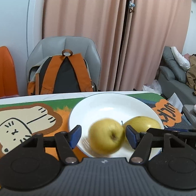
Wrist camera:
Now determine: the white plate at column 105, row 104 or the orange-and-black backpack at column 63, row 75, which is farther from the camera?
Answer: The orange-and-black backpack
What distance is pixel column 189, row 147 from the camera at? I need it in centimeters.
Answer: 5.6 centimeters
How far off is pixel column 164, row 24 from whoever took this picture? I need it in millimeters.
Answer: 1255 millimeters
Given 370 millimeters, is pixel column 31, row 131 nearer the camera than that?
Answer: Yes
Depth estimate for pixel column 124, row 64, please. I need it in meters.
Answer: 1.506 meters
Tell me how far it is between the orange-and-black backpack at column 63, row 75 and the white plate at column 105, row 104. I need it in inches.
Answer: 13.7 inches
